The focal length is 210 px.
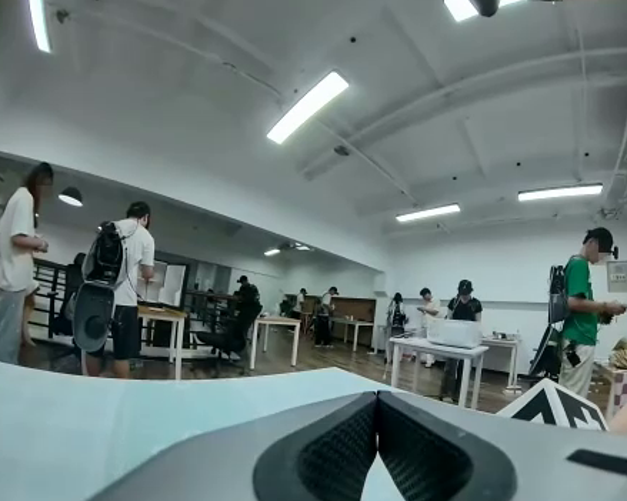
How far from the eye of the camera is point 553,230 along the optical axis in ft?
8.043

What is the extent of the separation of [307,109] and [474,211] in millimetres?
3598

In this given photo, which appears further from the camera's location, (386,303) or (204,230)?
(204,230)

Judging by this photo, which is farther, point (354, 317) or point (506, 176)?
point (354, 317)

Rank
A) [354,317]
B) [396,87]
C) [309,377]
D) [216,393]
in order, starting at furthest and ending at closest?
[354,317]
[396,87]
[309,377]
[216,393]

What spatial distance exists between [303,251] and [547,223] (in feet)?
20.562

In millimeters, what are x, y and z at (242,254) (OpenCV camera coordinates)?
(-2057, 94, 6378)

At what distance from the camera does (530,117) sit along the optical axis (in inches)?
64.69

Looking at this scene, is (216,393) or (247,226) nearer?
(216,393)

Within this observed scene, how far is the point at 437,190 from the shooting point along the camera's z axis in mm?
3590

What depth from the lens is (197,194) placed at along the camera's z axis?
3.140 metres

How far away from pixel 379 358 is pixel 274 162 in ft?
13.903

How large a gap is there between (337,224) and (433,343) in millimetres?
3223

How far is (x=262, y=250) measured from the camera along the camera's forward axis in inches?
248.66

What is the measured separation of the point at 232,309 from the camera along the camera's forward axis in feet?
10.989

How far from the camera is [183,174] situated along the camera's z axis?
9.963 ft

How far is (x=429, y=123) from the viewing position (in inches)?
98.57

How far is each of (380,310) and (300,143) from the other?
399.4 centimetres

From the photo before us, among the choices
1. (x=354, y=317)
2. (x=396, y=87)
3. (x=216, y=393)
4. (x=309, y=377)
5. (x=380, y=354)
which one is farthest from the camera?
(x=354, y=317)

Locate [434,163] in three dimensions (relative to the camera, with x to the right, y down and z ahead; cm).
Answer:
(188.6, -150.7, 311.0)

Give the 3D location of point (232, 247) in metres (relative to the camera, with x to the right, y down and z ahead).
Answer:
(-2.337, -0.115, 6.354)

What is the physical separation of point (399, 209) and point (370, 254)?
51.10 inches

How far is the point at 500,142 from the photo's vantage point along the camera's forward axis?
7.137ft
